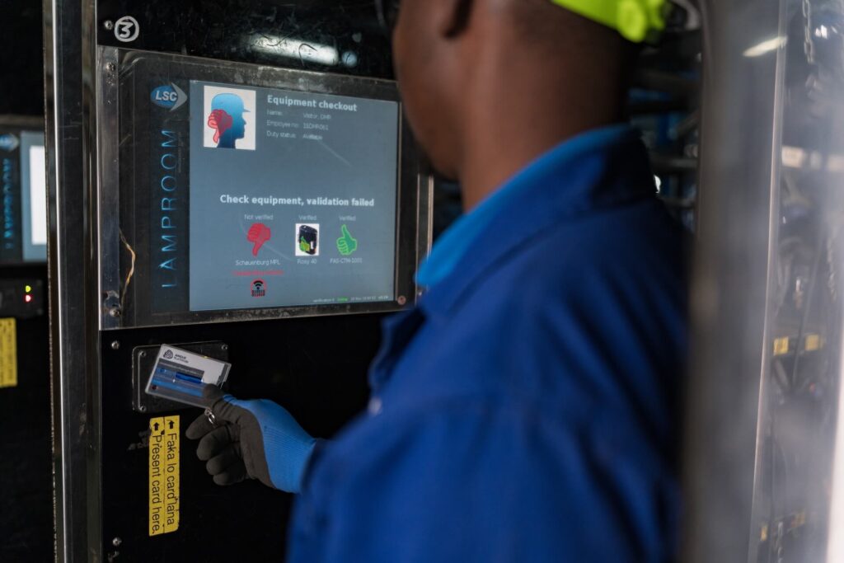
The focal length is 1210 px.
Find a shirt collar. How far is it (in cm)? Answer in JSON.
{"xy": [537, 206], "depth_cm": 81.0}
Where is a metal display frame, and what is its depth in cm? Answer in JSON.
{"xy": [246, 77], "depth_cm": 129.3}
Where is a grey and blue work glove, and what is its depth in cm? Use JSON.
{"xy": [250, 442], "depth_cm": 130.0}
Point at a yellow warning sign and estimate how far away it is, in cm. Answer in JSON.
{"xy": [164, 476], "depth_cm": 129.3}
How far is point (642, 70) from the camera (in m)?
0.852
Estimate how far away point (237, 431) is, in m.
1.320
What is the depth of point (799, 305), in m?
0.720
